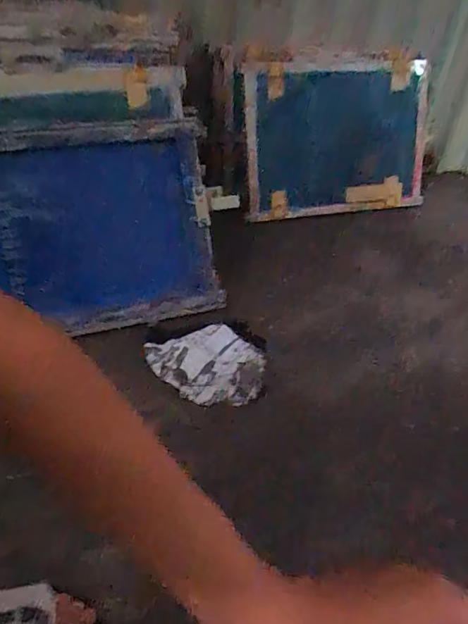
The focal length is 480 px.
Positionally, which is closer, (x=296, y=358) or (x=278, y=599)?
(x=278, y=599)

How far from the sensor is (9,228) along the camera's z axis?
907 millimetres

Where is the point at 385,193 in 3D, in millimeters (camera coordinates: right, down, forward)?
(435, -342, 1374)

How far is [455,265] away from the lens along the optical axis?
1079mm

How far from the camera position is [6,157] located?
2.705ft

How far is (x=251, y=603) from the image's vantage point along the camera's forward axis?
0.701ft

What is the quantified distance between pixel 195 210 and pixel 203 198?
0.094 feet

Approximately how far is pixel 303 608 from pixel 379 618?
0.032 metres

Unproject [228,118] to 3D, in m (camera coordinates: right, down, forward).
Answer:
(-0.014, -0.501, 1.236)

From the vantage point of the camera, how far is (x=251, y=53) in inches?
40.55

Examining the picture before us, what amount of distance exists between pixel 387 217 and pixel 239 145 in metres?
0.453

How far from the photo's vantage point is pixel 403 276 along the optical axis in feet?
3.376

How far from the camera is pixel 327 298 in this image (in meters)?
1.024

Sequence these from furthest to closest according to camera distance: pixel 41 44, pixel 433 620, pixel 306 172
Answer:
pixel 306 172 > pixel 41 44 > pixel 433 620

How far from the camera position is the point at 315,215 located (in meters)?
1.304

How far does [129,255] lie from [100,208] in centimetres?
11.1

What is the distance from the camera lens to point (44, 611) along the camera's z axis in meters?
0.523

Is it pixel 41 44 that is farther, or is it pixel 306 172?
pixel 306 172

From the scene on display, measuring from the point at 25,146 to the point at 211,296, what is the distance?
0.445 meters

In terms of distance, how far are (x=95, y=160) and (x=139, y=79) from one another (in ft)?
0.572

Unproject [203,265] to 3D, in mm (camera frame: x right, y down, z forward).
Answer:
(-64, -97, 1002)

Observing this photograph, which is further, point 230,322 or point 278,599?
point 230,322

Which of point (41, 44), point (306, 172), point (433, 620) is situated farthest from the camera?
point (306, 172)
